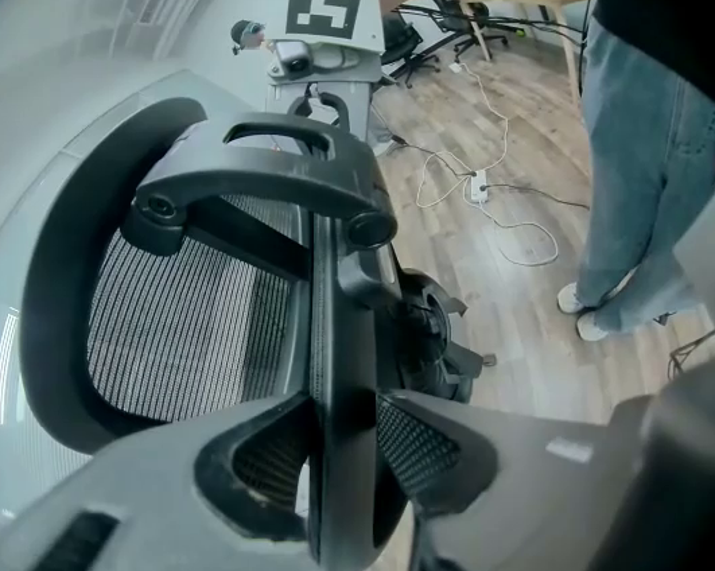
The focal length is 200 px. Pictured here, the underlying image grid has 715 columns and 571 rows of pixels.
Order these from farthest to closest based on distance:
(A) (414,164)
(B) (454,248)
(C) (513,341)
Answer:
1. (A) (414,164)
2. (B) (454,248)
3. (C) (513,341)

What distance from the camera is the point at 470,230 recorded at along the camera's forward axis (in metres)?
1.03

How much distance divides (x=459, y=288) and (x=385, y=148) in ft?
4.79

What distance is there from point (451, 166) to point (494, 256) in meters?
0.71

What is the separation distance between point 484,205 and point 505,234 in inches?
8.47

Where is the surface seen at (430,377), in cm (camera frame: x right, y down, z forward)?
(17.1, 21.0, 43.5)

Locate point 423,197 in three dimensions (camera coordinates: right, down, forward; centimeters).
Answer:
(45.0, -59.4, 130.4)

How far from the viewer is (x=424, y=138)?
1454 millimetres

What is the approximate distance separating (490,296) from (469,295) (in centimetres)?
10.3

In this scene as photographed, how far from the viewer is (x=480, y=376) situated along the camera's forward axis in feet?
2.61

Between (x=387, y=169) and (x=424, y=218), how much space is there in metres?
0.72

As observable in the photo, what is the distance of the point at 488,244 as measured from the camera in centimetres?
94.8

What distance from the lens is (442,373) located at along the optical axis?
1.457ft

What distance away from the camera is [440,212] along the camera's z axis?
1.18 metres

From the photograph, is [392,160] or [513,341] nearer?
[513,341]

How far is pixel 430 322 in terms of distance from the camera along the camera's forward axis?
1.382 ft

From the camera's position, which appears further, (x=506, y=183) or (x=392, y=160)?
(x=392, y=160)

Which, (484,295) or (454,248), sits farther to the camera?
(454,248)

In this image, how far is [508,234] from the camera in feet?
2.92

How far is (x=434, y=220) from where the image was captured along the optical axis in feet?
3.93

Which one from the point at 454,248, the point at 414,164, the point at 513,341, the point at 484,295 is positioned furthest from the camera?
the point at 414,164

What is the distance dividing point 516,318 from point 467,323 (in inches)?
8.64

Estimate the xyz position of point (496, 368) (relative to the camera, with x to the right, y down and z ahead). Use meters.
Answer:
(0.607, 0.348, 0.763)
